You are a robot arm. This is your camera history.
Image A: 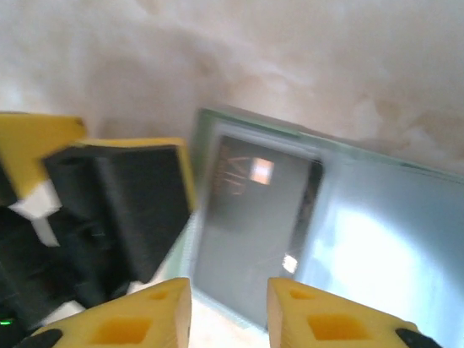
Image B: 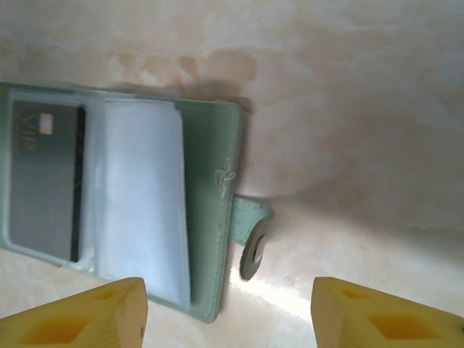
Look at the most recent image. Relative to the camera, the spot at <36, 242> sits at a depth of 0.19 meters.
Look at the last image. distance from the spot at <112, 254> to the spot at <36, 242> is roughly 0.06 meters
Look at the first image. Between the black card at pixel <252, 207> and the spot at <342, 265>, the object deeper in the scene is the black card at pixel <252, 207>.
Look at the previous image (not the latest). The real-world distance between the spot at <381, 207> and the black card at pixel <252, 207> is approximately 0.06 meters.
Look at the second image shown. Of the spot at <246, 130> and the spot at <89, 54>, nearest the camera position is the spot at <246, 130>.
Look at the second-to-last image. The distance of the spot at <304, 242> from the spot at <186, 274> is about 0.08 meters.
